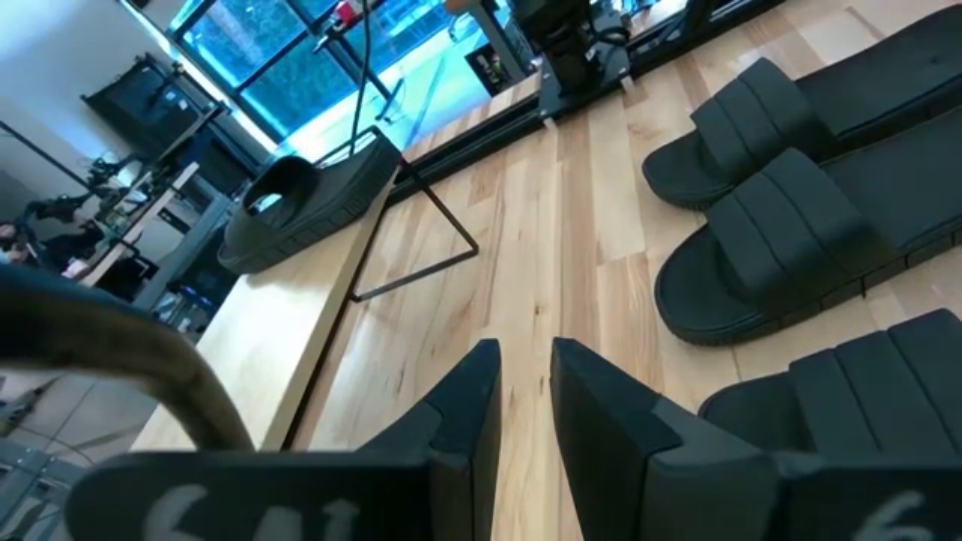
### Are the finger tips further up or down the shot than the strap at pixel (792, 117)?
down

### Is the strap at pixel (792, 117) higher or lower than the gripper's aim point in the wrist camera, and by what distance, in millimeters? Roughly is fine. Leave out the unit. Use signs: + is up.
44

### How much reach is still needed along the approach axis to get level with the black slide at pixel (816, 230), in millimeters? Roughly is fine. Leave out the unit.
158

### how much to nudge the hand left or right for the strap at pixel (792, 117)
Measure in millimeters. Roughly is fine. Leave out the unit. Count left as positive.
-199

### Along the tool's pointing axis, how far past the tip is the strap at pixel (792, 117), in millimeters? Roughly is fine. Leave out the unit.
250

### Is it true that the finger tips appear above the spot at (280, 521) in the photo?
yes

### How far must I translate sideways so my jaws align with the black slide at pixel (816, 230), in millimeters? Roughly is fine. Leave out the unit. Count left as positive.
-169

